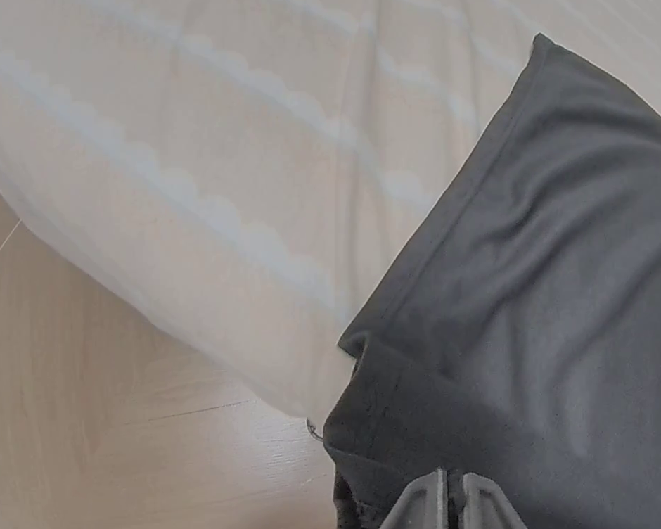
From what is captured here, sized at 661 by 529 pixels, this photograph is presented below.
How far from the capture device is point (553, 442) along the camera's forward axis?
148mm

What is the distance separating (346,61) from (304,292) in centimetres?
15.2

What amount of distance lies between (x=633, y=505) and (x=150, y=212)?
31.9 cm

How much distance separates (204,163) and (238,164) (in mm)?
18

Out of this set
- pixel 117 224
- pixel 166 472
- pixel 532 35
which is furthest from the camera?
pixel 166 472

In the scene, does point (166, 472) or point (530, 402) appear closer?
point (530, 402)

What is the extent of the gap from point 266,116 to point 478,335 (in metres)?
0.166

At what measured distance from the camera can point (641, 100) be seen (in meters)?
0.231

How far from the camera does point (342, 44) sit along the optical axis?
229mm

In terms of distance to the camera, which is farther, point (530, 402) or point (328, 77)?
point (328, 77)

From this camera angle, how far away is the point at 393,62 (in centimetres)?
23.0

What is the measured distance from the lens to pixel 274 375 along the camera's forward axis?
0.577 feet

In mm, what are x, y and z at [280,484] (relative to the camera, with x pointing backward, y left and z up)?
(-535, 96, -341)

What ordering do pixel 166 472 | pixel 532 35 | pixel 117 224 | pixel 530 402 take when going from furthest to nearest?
1. pixel 166 472
2. pixel 532 35
3. pixel 117 224
4. pixel 530 402

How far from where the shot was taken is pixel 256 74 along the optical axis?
0.216 meters

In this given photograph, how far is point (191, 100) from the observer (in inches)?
8.19

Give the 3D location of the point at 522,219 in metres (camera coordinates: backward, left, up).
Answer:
(-0.191, -0.109, 0.028)

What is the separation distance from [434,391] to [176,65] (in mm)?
237

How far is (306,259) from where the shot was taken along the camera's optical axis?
18.3 cm

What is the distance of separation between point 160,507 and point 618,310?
66.8 centimetres

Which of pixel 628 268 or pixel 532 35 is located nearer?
pixel 628 268

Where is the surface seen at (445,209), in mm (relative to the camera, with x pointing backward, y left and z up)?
(-192, -61, 31)

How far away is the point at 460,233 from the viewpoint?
0.615 feet
